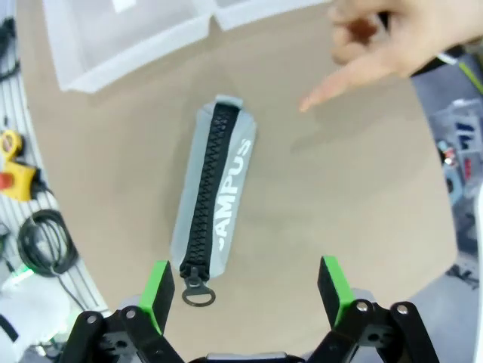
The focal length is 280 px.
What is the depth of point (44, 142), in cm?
35.0
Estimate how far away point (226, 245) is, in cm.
36.4
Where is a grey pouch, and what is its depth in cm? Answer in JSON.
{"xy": [214, 181], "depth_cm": 27.1}
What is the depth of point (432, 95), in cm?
129.1
